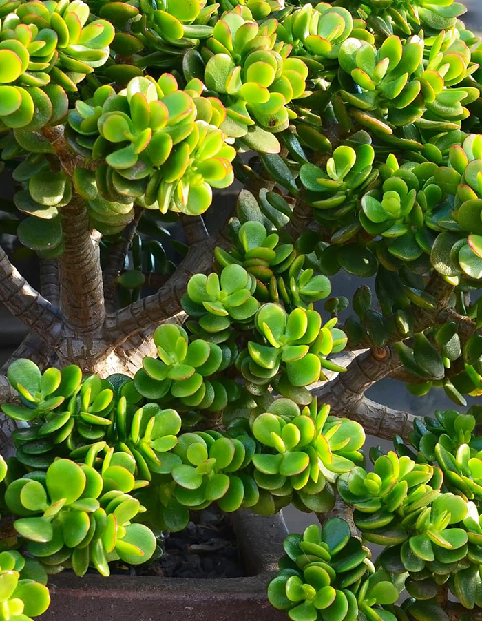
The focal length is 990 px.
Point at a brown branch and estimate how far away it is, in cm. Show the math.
Position in the image: (167, 293)
Opposite edges: (115, 347), (235, 202)
Size in the image = sqrt((235 - 115)**2 + (347 - 202)**2) = 188 px
True size ~ 16.8 cm
Distance from the camera = focal length * true size / size in the image = 990 * 16.8 / 188 = 88.5 cm
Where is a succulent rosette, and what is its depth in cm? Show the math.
Position in the image: (80, 516)
Opposite edges: (5, 493), (154, 538)
Size in the image = sqrt((154 - 5)**2 + (538 - 493)**2) = 156 px
True size ~ 9.8 cm
Distance from the camera = focal length * true size / size in the image = 990 * 9.8 / 156 = 62.2 cm
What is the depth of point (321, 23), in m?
0.71
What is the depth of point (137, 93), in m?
0.58
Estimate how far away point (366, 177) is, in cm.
69.5
